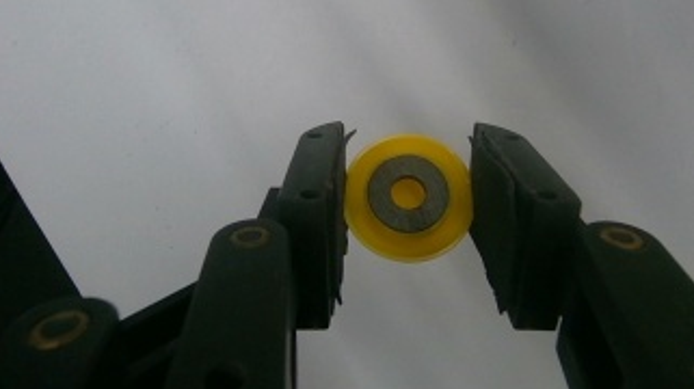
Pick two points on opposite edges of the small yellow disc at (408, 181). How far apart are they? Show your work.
True size ≈ 2.6 cm
Endpoints: (408, 135), (408, 260)
Size in pixels = 260 - 135 = 125 px
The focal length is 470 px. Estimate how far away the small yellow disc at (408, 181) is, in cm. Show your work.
Distance from the camera = focal length × true size / size in pixels = 470 × 2.6 / 125 = 9.8 cm
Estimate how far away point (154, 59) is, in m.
0.17
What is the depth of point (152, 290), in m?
0.17
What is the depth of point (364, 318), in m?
0.17
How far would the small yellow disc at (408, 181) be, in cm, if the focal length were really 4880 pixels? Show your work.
Distance from the camera = focal length × true size / size in pixels = 4880 × 2.6 / 125 = 101.5 cm
